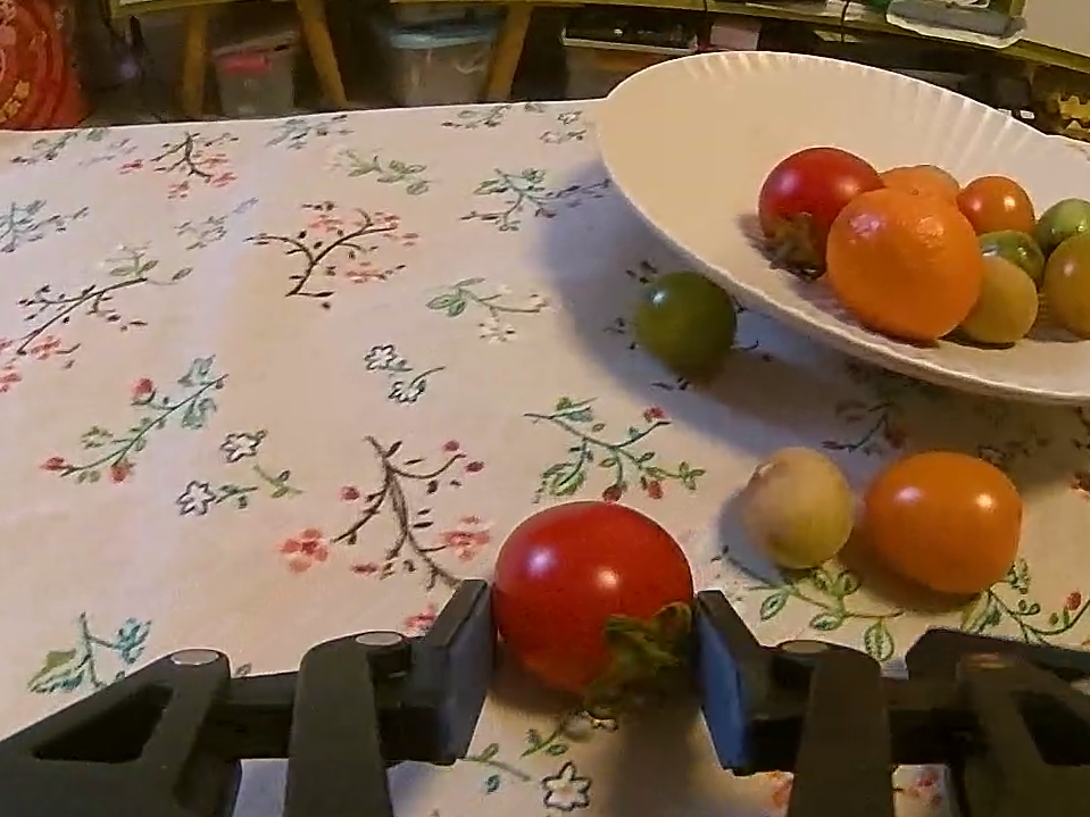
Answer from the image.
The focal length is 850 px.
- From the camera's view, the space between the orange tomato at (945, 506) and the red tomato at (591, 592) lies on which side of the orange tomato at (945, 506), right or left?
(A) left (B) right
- (A)
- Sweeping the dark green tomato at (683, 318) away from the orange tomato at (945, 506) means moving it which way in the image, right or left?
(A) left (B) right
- (A)
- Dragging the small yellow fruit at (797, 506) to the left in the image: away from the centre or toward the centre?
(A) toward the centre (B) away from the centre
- (A)
